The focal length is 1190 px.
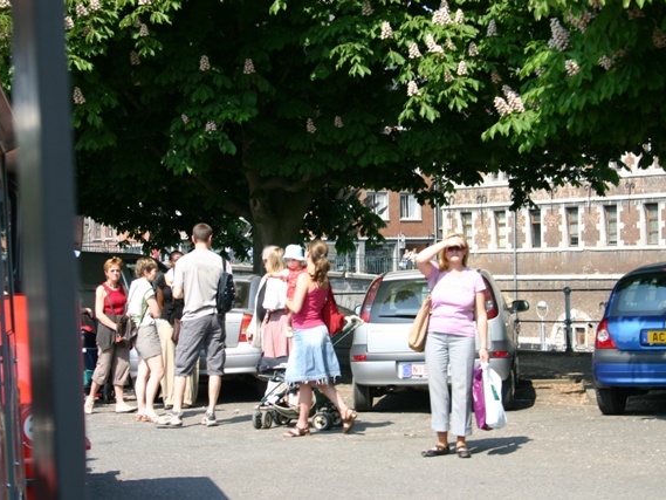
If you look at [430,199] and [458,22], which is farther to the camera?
[430,199]

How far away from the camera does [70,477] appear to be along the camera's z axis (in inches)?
58.0

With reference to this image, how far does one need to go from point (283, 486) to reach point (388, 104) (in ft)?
27.4

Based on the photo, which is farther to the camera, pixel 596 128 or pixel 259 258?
pixel 259 258

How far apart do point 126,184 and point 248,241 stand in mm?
9772

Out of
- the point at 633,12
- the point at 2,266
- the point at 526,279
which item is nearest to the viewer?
the point at 2,266

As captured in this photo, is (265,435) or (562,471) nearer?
(562,471)

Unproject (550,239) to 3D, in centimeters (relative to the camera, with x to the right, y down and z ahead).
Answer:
(1354, -66, 7371)

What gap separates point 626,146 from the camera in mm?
14184

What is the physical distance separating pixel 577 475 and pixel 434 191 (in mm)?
12797

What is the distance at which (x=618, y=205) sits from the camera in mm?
69237

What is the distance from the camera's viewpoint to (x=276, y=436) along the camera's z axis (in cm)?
1083

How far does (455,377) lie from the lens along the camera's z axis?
30.0 ft

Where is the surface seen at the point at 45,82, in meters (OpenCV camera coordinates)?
(-0.36, -0.21, 1.49)

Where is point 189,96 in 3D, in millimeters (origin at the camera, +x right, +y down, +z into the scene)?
(-1853, -1974, 15313)

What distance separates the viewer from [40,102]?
1.48m

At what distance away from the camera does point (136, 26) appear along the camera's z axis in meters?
14.8

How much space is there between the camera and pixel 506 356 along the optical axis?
1221cm

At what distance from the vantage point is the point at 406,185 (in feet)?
63.2

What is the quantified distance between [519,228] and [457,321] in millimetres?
67515

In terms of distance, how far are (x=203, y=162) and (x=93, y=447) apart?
593 centimetres

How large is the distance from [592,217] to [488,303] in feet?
197

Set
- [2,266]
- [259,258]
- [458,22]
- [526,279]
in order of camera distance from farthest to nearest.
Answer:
[526,279] > [259,258] > [458,22] > [2,266]
